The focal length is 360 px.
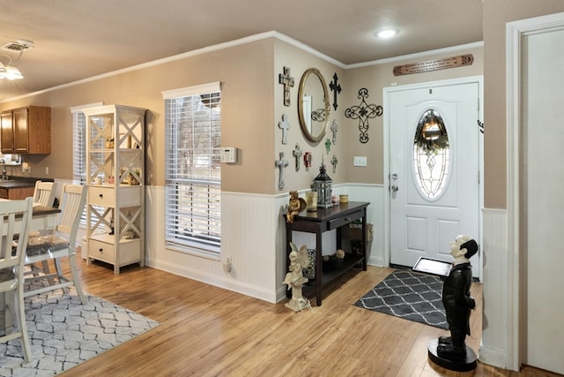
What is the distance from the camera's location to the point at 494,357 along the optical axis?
2.19m

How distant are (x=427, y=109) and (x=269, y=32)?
1.91m

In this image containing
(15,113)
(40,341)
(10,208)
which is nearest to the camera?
(10,208)

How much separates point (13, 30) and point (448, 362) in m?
4.18

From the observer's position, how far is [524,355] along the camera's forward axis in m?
2.19

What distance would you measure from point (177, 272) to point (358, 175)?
7.72 feet

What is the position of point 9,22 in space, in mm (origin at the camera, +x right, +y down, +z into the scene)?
(-2203, -1338, 2930)

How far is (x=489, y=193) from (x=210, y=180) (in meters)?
2.53

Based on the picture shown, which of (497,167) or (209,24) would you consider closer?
(497,167)

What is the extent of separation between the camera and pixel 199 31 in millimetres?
3135

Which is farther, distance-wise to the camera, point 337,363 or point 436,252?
point 436,252

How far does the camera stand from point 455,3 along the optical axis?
265 cm

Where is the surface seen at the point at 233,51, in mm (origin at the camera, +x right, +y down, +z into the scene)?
(-459, -1282, 3404)

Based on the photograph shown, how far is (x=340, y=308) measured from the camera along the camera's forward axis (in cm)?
308

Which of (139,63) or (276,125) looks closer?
(276,125)

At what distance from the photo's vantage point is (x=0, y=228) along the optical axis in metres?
2.06

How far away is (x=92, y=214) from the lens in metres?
4.70

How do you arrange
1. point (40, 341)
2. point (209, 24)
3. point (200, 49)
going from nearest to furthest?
point (40, 341) → point (209, 24) → point (200, 49)

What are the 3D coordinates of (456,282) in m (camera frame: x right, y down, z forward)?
(1.05, 0.57, 2.19)

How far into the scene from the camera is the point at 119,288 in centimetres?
354

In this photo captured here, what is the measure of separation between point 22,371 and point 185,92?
2709 millimetres

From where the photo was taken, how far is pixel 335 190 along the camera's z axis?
4.19 meters

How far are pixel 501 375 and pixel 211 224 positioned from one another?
2.69m
